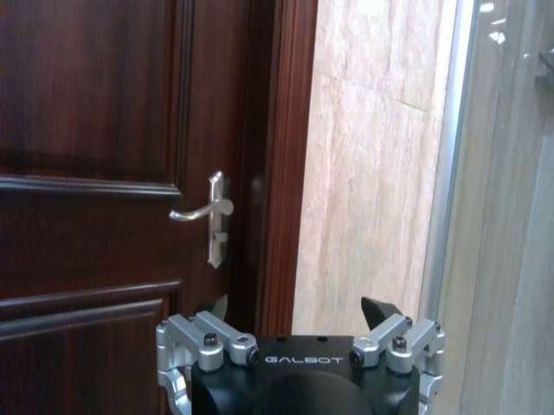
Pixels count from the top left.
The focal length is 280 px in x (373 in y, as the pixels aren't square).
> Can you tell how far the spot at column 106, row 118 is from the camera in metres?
0.472 m
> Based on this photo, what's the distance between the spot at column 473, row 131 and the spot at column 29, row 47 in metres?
0.977 m
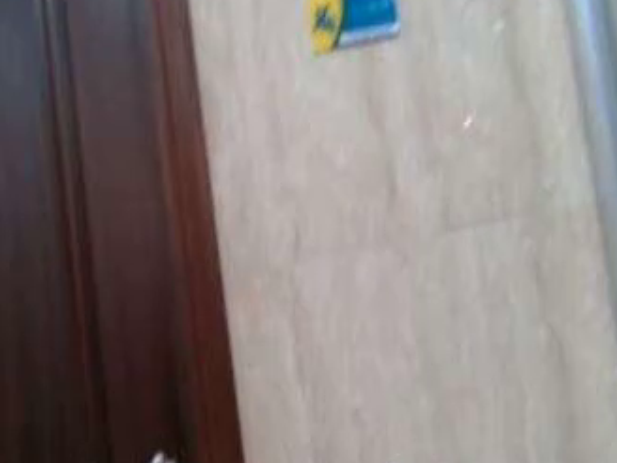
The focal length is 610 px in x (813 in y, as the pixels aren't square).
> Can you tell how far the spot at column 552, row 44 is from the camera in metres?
0.913 m
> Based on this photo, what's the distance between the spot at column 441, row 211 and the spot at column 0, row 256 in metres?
0.626 m
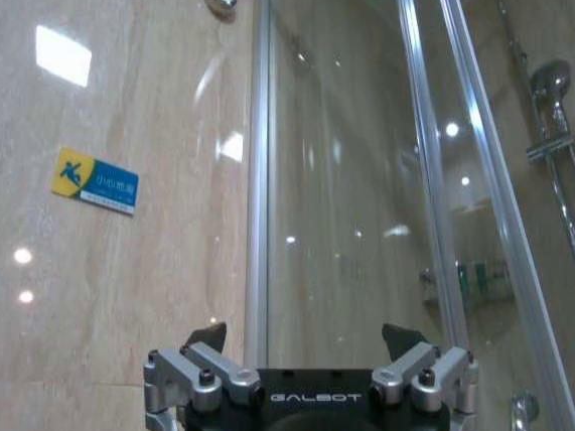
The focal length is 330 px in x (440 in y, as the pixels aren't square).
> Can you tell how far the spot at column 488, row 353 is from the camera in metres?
0.332 m
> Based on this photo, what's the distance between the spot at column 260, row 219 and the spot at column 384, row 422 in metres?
0.615 m
